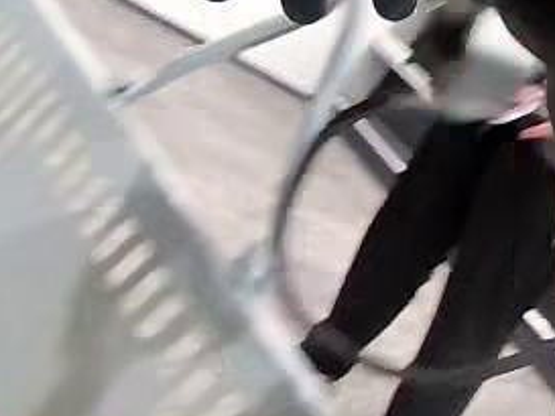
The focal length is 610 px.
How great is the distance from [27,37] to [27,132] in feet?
0.148

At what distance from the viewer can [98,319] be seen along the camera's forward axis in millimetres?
252

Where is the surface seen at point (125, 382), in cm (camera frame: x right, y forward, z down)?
(-5.4, 24.1, 6.3)

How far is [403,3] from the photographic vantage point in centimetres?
19.3

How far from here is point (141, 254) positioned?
0.244 metres

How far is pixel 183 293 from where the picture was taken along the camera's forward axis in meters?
0.231

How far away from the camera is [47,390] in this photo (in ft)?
0.845

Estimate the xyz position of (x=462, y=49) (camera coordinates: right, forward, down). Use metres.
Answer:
(0.079, 0.250, -0.068)

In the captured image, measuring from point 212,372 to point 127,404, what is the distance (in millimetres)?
40

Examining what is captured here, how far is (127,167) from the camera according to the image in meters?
0.253

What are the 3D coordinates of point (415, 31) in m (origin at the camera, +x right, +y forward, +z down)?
(0.061, 0.263, -0.079)

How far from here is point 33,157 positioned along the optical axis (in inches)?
11.03

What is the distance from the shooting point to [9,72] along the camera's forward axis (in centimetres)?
29.4

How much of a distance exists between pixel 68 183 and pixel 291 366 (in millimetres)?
127

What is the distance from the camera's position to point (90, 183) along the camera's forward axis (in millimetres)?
263

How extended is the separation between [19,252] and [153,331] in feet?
0.255

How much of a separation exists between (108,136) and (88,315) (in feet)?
0.230
